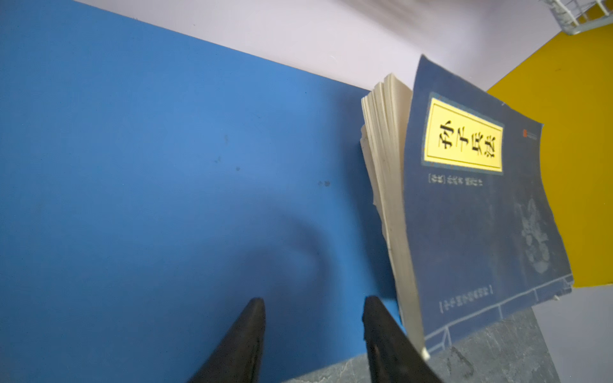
### If the book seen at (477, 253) were slid left in the camera's view with the gripper held still, would the two get closer?
Options: no | yes
yes

### Which direction, left or right, would you tug the book to get it nearer the middle of the image?
Options: right | left
left

